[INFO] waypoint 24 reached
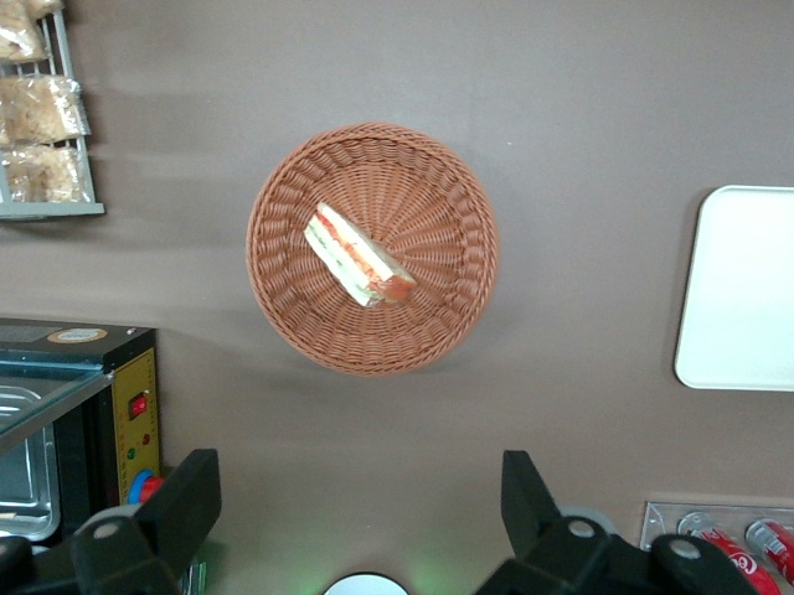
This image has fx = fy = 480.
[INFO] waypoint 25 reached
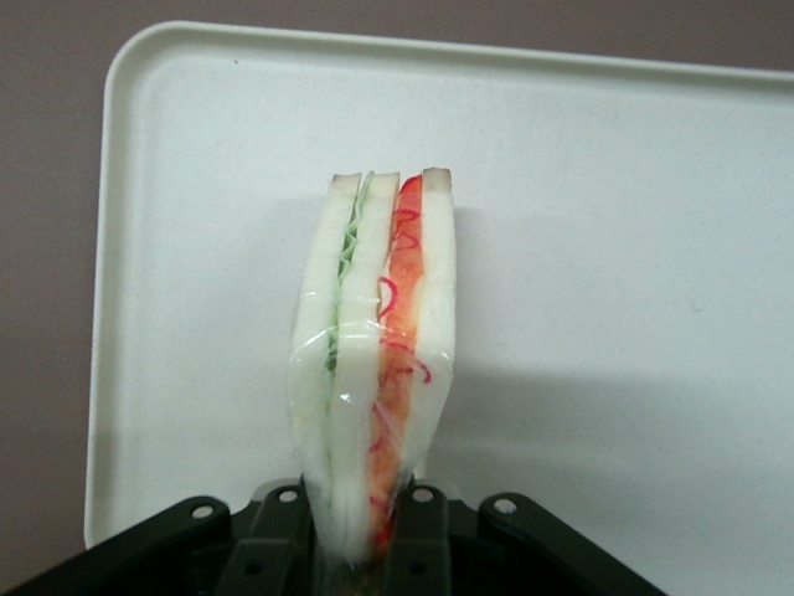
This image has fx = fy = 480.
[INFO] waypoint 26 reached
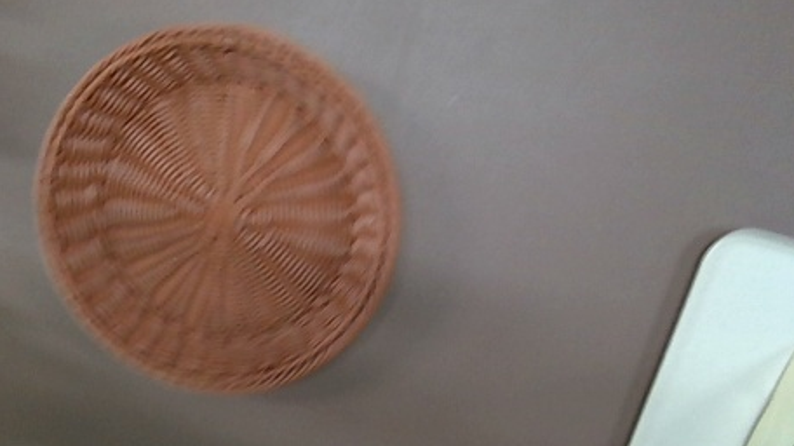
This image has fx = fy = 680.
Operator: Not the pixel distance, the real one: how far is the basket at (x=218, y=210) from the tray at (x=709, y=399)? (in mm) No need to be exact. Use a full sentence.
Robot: The tray at (x=709, y=399) lies at a distance from the basket at (x=218, y=210) of about 469 millimetres.
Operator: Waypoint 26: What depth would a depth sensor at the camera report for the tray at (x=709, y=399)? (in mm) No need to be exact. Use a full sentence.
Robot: The tray at (x=709, y=399) has a depth from the camera of 609 millimetres.
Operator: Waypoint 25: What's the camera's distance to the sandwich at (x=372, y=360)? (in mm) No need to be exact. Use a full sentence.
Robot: The distance from the camera to the sandwich at (x=372, y=360) comes out to 125 millimetres.
